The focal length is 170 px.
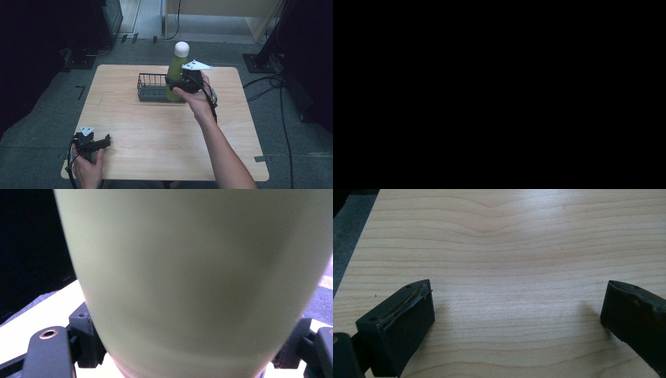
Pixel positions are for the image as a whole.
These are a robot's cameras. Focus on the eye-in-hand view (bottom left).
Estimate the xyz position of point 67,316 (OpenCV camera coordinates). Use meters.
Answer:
(-0.237, 0.079, 0.407)

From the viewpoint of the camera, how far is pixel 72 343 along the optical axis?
0.068 metres

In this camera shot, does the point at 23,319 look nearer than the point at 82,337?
No

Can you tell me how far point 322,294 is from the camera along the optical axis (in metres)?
1.276

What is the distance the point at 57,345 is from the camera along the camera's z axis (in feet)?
0.198

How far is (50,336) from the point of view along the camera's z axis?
0.064 m

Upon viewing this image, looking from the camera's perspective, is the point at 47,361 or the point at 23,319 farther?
the point at 23,319

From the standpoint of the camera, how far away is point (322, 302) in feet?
4.019

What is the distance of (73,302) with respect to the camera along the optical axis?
17.47 inches

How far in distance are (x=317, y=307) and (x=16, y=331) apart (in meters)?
1.636

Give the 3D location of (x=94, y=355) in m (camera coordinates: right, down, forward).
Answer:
(-0.032, 0.032, 0.076)

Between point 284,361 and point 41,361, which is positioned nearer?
point 41,361

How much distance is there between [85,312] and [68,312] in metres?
0.403

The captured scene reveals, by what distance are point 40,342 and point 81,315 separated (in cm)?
1.7

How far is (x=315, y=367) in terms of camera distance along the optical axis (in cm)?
6.6

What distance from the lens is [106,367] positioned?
12.16 inches
